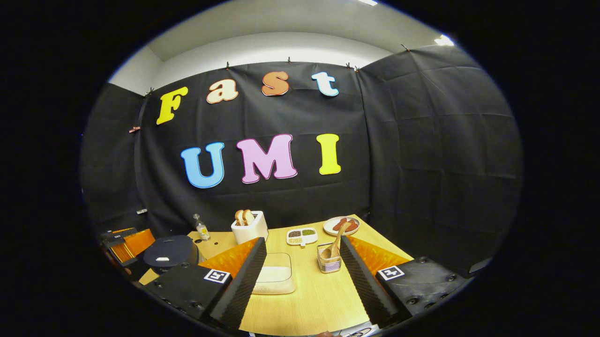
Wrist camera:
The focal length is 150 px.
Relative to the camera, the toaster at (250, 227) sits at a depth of five hundred ninety-four millimetres.
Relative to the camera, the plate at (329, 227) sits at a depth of seven hundred sixty-nine millimetres.
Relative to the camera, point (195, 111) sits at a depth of seven hundred forty millimetres.
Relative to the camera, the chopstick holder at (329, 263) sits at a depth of four hundred two millimetres.
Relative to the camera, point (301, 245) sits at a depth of six hundred twenty-six millimetres.
